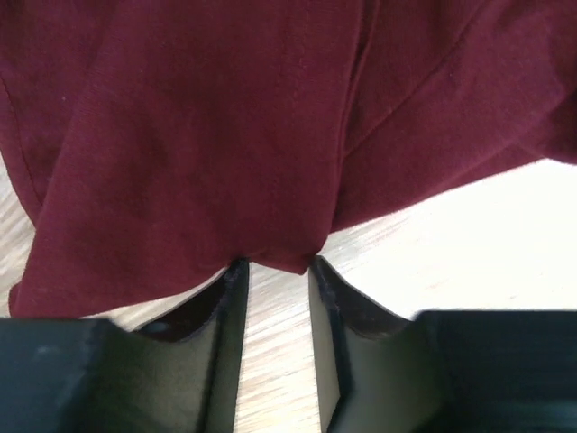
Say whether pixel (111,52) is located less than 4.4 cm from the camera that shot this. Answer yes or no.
No.
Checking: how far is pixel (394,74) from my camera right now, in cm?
11 cm.
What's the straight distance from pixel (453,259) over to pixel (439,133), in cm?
6 cm.
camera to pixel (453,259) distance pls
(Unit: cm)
15 cm.
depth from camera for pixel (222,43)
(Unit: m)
0.10 m.
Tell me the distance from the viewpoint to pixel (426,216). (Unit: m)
0.14 m.
